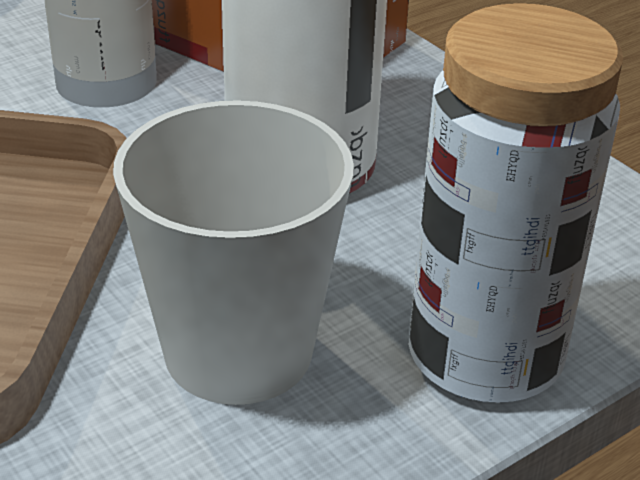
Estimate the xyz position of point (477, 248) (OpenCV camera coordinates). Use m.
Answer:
(0.052, 0.003, 0.387)

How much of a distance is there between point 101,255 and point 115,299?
0.024 m

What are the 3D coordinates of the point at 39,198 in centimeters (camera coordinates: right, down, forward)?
(-12.5, -1.8, 52.1)

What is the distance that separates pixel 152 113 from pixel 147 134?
17.4 centimetres

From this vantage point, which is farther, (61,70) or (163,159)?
(61,70)

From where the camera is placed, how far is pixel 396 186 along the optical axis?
54.1cm

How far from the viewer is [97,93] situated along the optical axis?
582 mm

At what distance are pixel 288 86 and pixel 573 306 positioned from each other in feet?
0.493

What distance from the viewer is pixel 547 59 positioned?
360 millimetres

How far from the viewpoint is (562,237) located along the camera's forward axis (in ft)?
1.257

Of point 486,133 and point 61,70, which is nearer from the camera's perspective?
point 486,133

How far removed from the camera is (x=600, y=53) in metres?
0.364

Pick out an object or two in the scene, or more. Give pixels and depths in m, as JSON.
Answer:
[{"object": "jar", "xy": [511, 197], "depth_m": 0.370}]

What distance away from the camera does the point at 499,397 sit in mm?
425

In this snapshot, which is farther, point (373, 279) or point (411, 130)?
point (411, 130)

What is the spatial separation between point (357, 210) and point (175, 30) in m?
0.167

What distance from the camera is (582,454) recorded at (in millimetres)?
447

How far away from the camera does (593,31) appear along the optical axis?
0.375m
